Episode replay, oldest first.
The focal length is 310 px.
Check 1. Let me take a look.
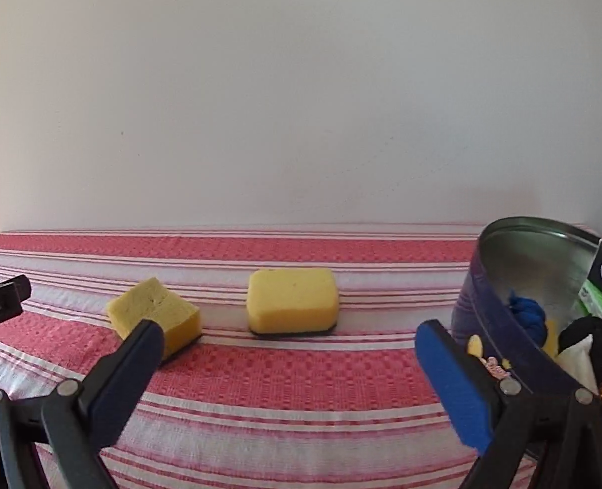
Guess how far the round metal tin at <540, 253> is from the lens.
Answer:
About 11 inches.
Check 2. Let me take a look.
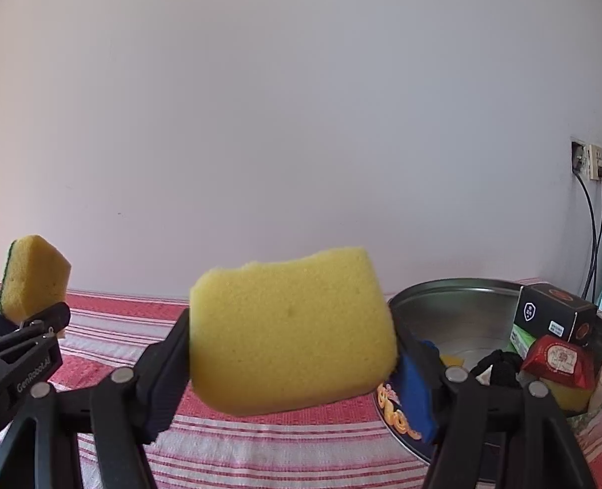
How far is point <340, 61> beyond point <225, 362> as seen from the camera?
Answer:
About 12 inches.
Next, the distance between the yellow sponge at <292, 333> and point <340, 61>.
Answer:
About 17 inches.
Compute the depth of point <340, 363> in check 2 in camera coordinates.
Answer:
About 4 inches.
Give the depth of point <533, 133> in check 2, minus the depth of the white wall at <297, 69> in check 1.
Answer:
5 inches.
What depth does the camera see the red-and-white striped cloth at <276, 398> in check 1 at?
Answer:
About 7 inches.
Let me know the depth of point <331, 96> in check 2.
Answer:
About 16 inches.
